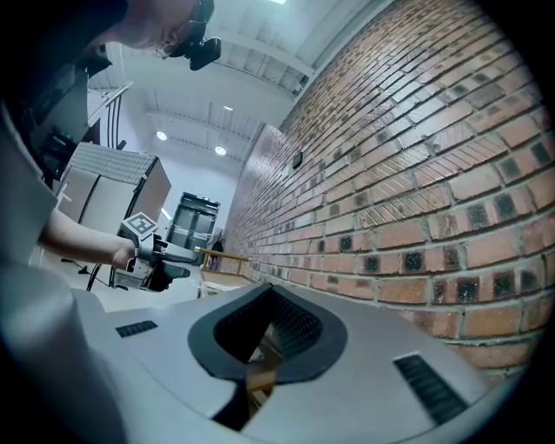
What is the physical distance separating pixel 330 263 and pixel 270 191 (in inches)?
32.56

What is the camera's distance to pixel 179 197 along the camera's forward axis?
4948 millimetres

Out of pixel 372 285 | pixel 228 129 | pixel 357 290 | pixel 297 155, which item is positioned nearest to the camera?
pixel 372 285

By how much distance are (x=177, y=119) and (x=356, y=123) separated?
7.001 meters

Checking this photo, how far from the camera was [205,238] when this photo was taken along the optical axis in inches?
207.34

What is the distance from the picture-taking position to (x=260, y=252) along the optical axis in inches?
36.67

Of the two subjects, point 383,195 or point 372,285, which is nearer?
point 372,285

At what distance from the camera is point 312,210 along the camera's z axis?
53.4 centimetres

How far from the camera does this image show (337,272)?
352 millimetres

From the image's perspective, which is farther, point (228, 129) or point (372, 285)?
point (228, 129)

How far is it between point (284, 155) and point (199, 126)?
590.2cm

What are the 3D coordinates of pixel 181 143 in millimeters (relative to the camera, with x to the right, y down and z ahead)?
(-4972, -4052, 5211)

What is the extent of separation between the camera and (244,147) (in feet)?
18.256

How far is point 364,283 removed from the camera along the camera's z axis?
27.3 centimetres

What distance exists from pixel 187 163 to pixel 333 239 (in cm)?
730.4

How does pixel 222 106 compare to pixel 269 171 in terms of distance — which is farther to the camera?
pixel 222 106

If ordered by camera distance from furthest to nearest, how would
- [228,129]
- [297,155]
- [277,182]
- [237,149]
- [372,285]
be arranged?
[237,149] > [228,129] > [277,182] > [297,155] > [372,285]

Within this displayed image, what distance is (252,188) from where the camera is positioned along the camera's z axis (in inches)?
75.88

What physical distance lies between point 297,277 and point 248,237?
0.940 meters

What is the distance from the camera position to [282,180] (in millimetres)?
923

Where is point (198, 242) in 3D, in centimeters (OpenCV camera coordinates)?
(-337.5, 91.6, 509.0)

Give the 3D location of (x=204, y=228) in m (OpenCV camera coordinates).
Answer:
(-3.196, 0.321, 5.320)

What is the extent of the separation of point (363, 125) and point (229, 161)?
7267 mm
